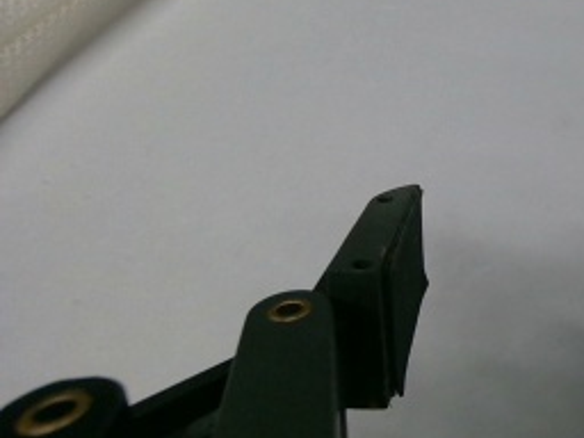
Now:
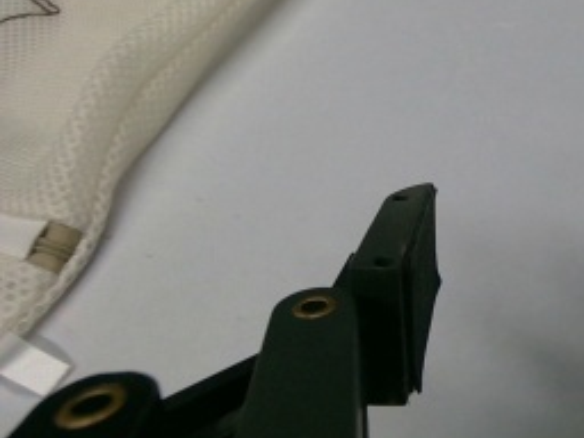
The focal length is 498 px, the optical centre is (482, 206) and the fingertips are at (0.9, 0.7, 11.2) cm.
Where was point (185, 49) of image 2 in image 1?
[38, 24]
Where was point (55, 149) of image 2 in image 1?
out of view
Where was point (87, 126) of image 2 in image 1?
out of view
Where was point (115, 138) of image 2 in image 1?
out of view
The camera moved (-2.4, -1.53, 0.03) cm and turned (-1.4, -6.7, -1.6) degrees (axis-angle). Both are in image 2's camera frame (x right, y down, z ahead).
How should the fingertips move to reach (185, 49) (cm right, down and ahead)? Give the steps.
In image 1: (38, 24)
Lens distortion: small
Corrected for the turn = (38, 24) rotated by (1.4, 6.7, 1.6) degrees = (135, 16)
Parallax in x = 135 - 185 = -50 px
Pixels from centre = 135 - 482 = -347 px
Depth = (focal length × move right - pixels from centre × move ahead) / parallax = (498 × (-2.4) - (-347) × 0.03) / (-50) = (-1195.2 - (-10.41)) / (-50) = -1184.79 / (-50) = 23.7 cm
Right of the camera = (x - centre x) × depth / focal length = (185 - 482) × 23.7 / 498 = -14.1 cm
Down from the camera = (y - centre y) × depth / focal length = (49 - 206) × 23.7 / 498 = -7.5 cm
Offset = (right, down, depth) - fingertips = (-14.1, -7.5, 23.7) - (0.9, 0.7, 11.2) = (-15.0, -8.2, 12.5) cm
Between the fingers? no
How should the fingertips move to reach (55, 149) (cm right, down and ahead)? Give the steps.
In image 1: out of view, so can't triangulate
Depth by eye ≈ 19.9 cm
Right of the camera ≈ -17.3 cm
Down from the camera ≈ -2.3 cm
Offset = (right, down, depth) - fingertips = (-17.3, -2.3, 19.9) - (0.9, 0.7, 11.2) = (-18.2, -3.0, 8.7) cm
Between the fingers? no
